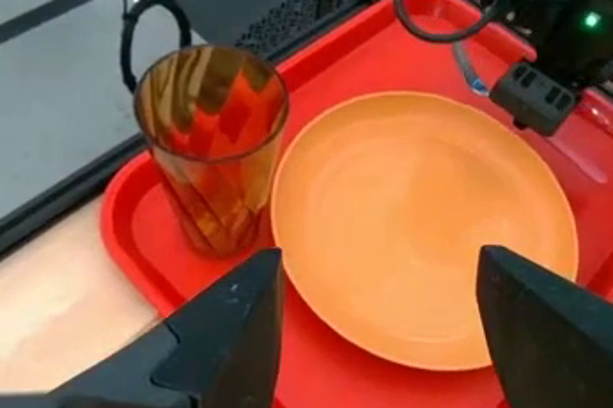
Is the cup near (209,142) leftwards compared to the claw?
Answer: yes
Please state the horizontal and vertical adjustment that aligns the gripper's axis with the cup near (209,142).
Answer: left 9.4 centimetres; down 6.0 centimetres
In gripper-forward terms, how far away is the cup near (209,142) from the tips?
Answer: 28.4 centimetres
